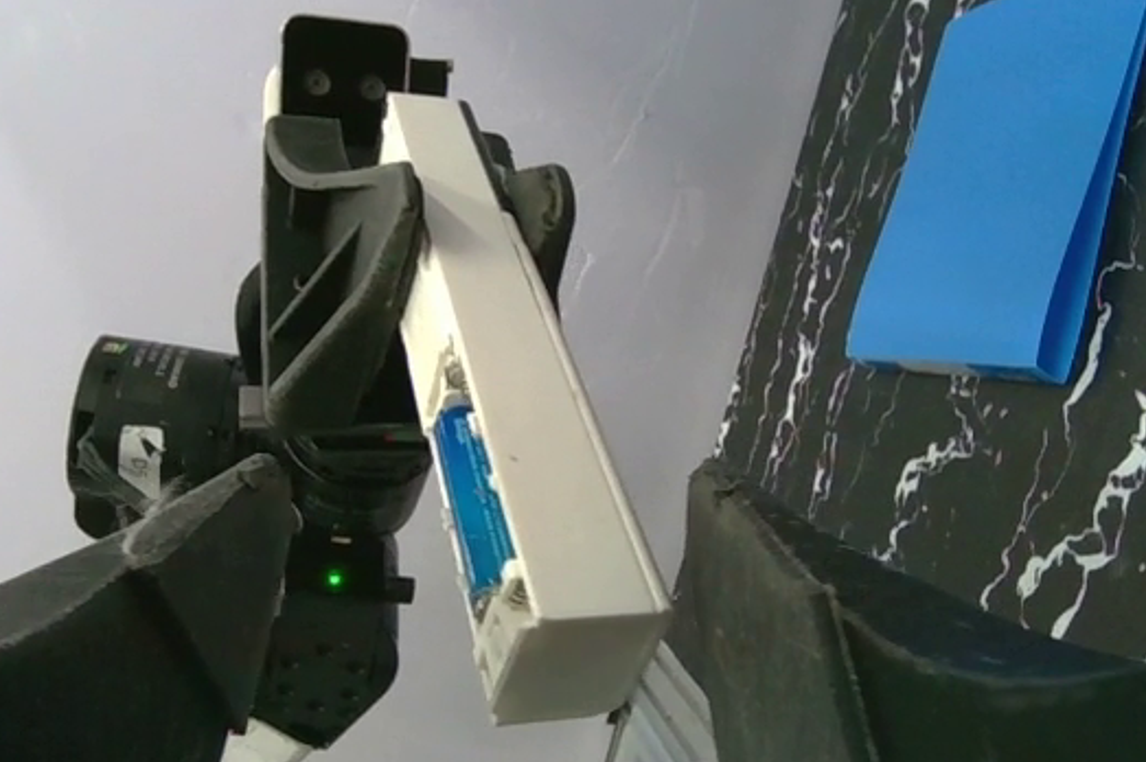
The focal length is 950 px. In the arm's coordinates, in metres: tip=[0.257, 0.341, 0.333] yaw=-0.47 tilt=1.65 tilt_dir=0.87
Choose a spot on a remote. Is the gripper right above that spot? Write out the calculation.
Remote: pixel (531, 425)
Where the gripper would land: (490, 483)
Error right in the image ~ 0.007 m
Error up in the image ~ 0.009 m
Image right, in the arm's axes = (cos(yaw), sin(yaw)) = (cos(-0.47), sin(-0.47)) = (0.892, -0.453)
Image up, in the arm's axes = (-sin(yaw), cos(yaw)) = (0.453, 0.892)
Move = error right * image right + error up * image up = 0.007 * (0.892, -0.453) + 0.009 * (0.453, 0.892) = (0.010, 0.005) m
Goal = tip + move = (0.257, 0.341) + (0.010, 0.005) = (0.267, 0.346) m
Length of the move = sqrt(0.010**2 + 0.005**2) = 0.011 m
Lined up (within 0.02 m)? 0.011 < 0.02, so yes
